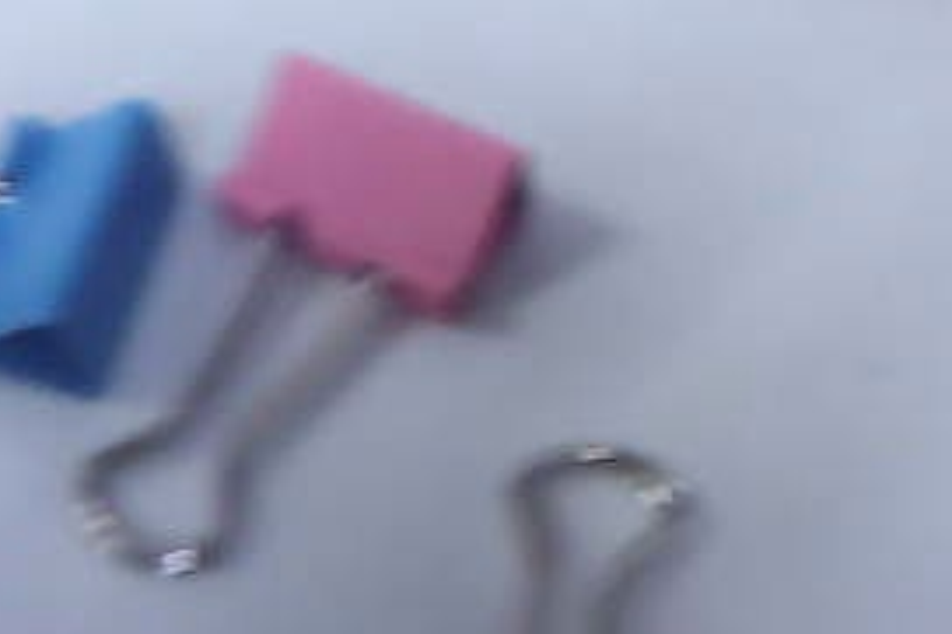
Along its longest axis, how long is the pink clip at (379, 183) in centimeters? 2.6 centimetres
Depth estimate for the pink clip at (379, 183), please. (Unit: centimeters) 14.4 centimetres
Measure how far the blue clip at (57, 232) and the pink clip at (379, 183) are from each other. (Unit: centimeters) 2.9 centimetres
